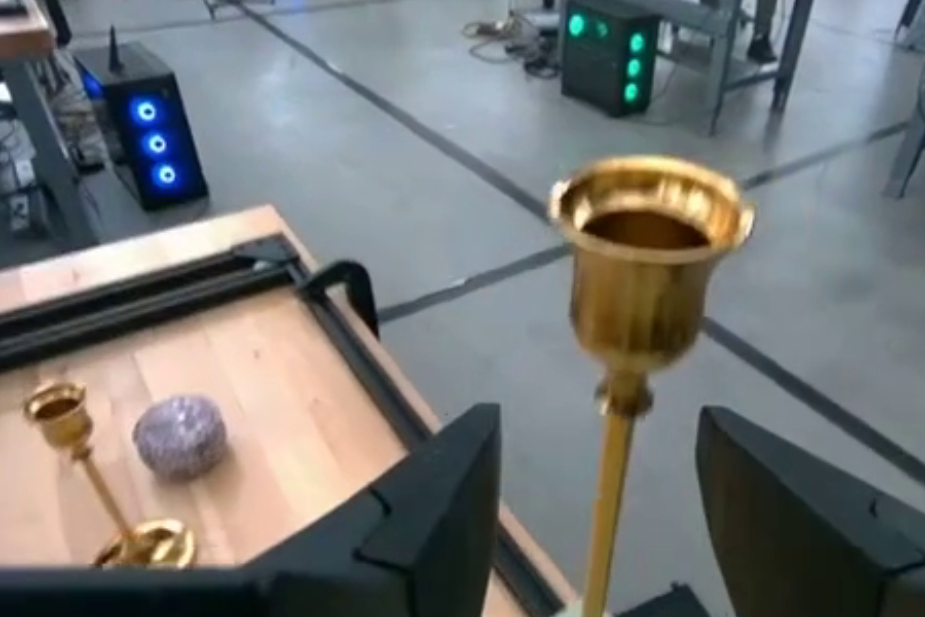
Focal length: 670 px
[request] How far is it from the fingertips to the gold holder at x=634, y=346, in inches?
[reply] 0.6
